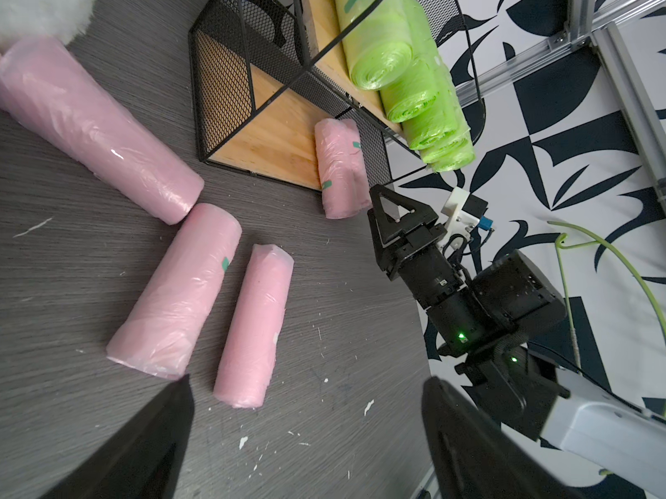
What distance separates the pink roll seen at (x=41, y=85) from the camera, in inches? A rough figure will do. 7 inches
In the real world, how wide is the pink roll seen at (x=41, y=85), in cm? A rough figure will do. 5 centimeters
